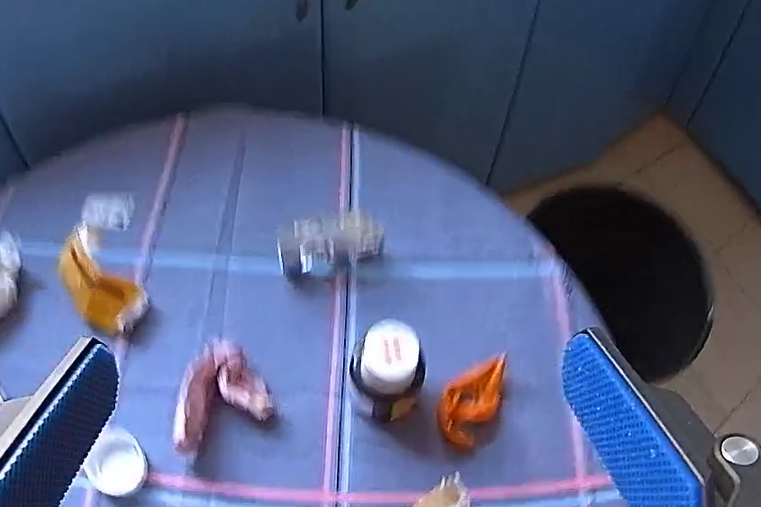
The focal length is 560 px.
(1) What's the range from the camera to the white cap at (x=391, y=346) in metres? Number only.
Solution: 0.287
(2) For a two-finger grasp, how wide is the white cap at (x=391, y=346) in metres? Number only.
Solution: 0.031
